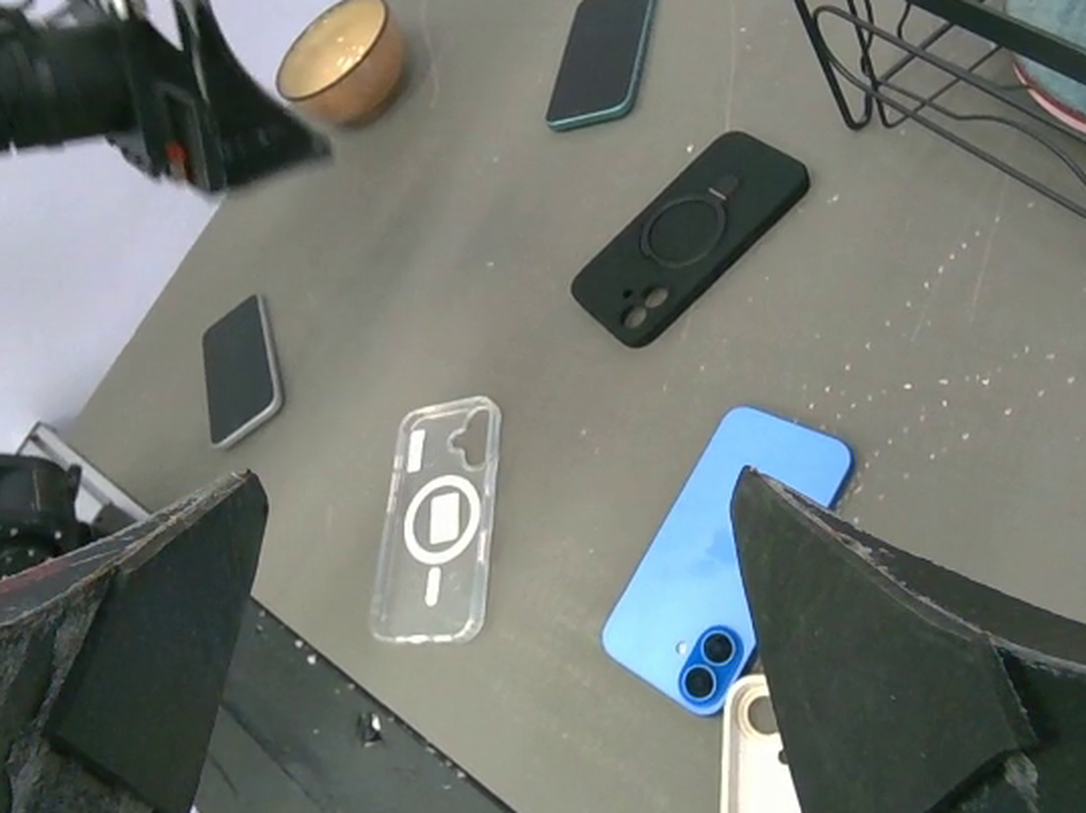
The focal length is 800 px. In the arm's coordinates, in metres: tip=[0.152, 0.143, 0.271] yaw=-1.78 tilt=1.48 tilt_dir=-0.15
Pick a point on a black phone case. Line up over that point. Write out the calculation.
Black phone case: pixel (741, 187)
Going straight down, the gripper lands at: (803, 724)
Offset right in the image ≈ 0.026 m (as if seen from straight overhead; perspective puts the point's pixel left of the landing spot)
Offset up in the image ≈ 0.300 m
Image right, in the arm's axes = (cos(yaw), sin(yaw)) = (cos(-1.78), sin(-1.78)) = (-0.208, -0.978)
Image up, in the arm's axes = (-sin(yaw), cos(yaw)) = (0.978, -0.208)
Move = offset right × image right + offset up × image up = 0.026 × (-0.208, -0.978) + 0.300 × (0.978, -0.208) = (0.288, -0.088) m
Goal = tip + move = (0.152, 0.143) + (0.288, -0.088) = (0.440, 0.055) m
Length of the move = √(0.288² + (-0.088)²) = 0.301 m
Lined up already (within 0.02 m)? 0.301 ≥ 0.02, so no
